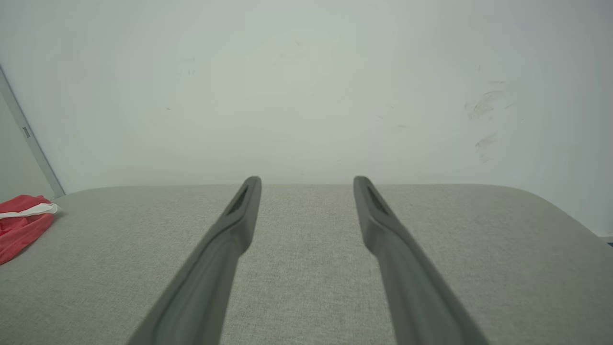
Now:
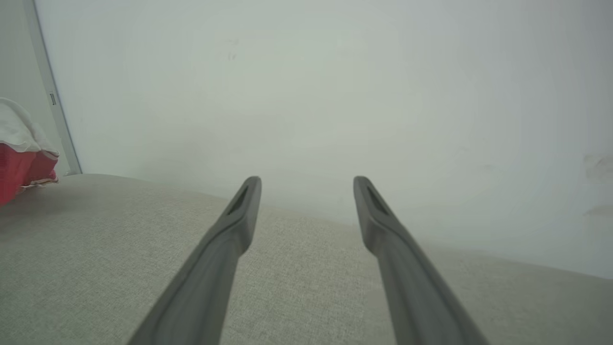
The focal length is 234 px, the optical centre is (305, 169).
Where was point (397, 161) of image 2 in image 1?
[338, 133]
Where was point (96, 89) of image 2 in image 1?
[69, 115]
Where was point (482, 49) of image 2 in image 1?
[380, 40]
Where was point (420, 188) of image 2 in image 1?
[358, 150]
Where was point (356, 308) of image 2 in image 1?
[307, 220]
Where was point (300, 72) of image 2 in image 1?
[251, 75]
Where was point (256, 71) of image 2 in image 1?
[215, 79]
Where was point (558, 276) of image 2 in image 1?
[442, 187]
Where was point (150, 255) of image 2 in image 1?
[167, 222]
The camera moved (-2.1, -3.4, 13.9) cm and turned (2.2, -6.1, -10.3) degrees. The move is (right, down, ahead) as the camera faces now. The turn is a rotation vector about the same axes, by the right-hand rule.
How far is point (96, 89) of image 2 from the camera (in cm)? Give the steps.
In image 1: (69, 115)
Lens distortion: too large to triangulate
Depth ≈ 68.9 cm
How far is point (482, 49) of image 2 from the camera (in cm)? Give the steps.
In image 1: (380, 40)
Lens distortion: too large to triangulate
Depth ≈ 38.0 cm
